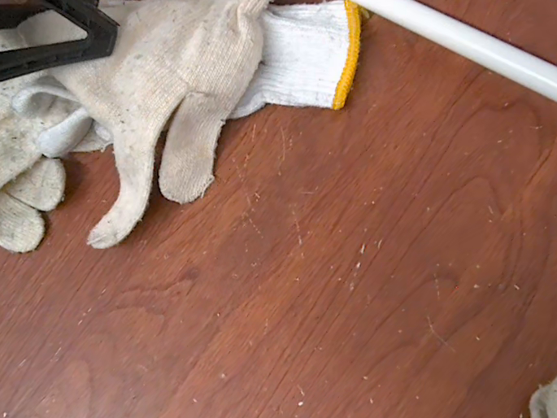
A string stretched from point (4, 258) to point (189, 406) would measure 14.4 centimetres.
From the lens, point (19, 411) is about 29.0 centimetres away.
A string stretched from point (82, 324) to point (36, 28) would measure 15.7 centimetres.
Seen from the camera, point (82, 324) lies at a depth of 29.8 centimetres.
